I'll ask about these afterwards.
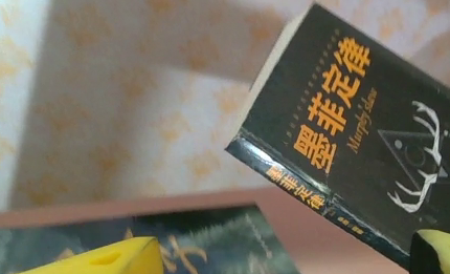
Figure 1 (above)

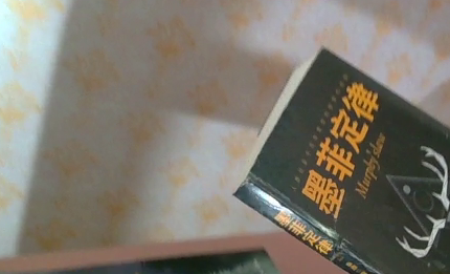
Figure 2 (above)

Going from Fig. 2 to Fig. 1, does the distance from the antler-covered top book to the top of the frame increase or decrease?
decrease

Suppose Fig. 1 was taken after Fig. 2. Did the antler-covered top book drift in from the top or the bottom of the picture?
the bottom

